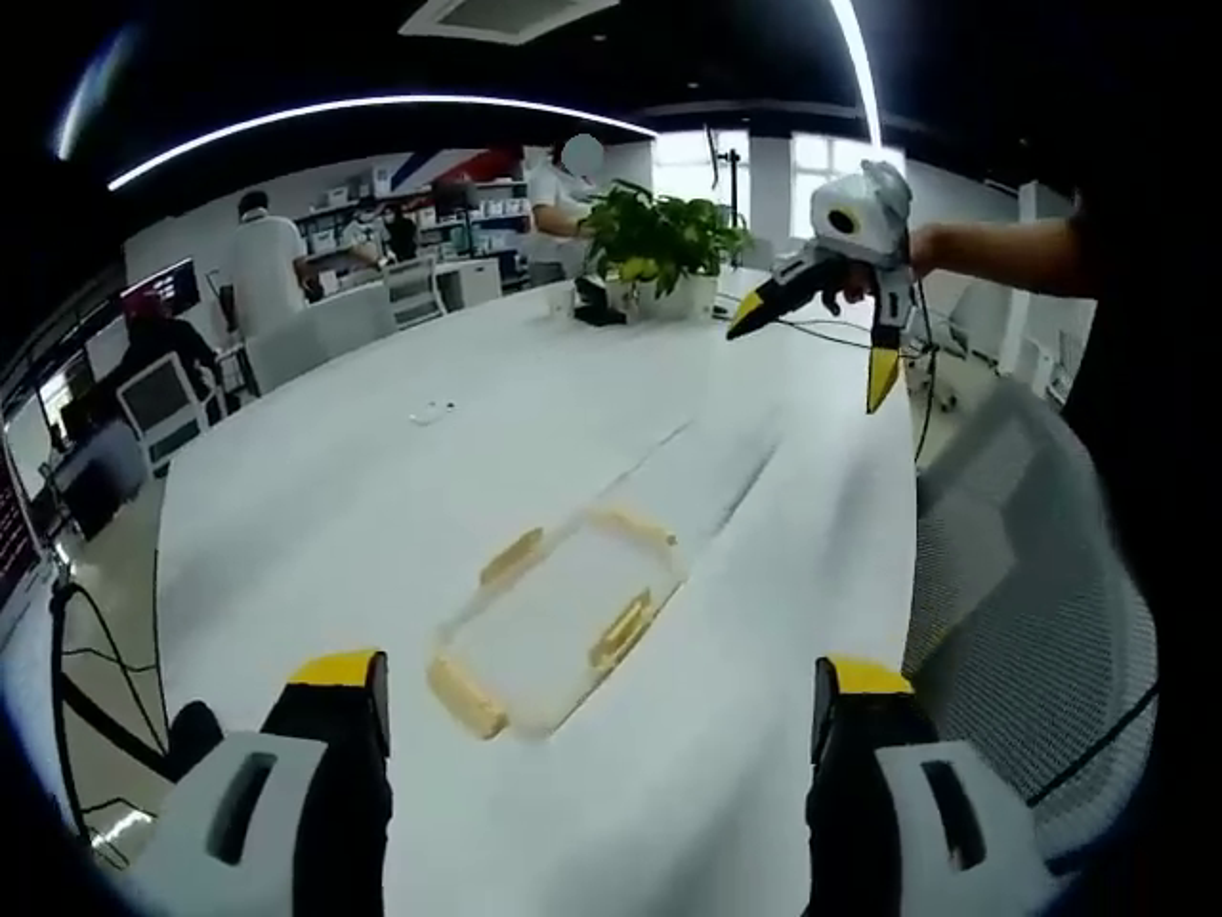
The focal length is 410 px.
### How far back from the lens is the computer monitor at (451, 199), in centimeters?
346.9cm

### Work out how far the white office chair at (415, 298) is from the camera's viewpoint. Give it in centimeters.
280.9cm

